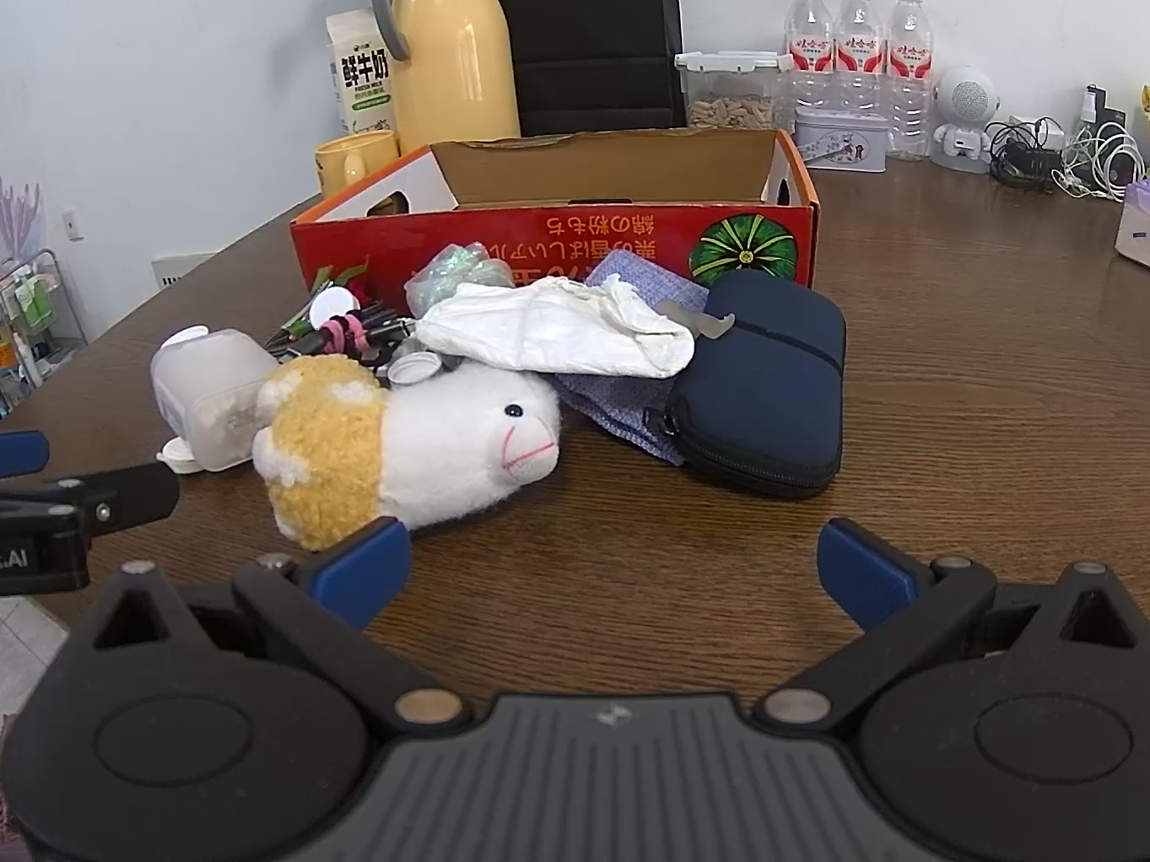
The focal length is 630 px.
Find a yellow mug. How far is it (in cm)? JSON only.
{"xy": [345, 159], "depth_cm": 58.6}
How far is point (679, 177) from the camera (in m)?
0.538
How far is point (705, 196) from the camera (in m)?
0.543
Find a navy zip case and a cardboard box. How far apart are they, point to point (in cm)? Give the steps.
Navy zip case: at (753, 411), depth ≈ 23.4 cm
Cardboard box: at (673, 182), depth ≈ 54.1 cm
Offset in the image plane ≈ 18.6 cm
Depth offset = 54.1 - 23.4 = 30.7 cm
Total distance = √(offset in the image plane² + depth offset²) = √(18.6² + 30.7²) = 35.9 cm
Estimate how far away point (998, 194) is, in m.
0.579
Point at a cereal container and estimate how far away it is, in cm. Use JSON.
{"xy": [730, 87], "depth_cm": 63.9}
